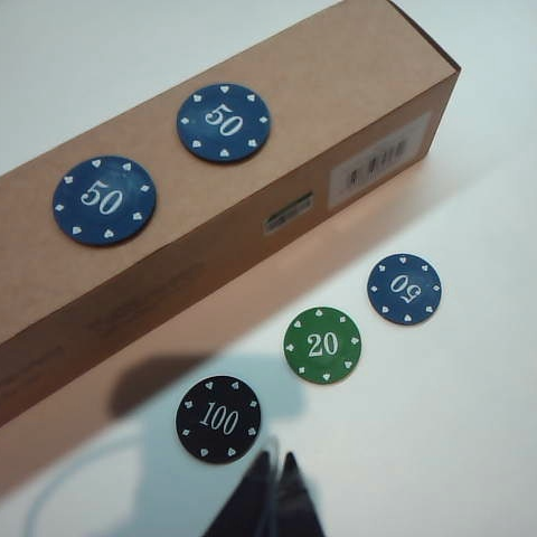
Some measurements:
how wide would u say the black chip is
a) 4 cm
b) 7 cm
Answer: a
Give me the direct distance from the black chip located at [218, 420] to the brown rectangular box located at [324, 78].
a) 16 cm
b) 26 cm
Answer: a
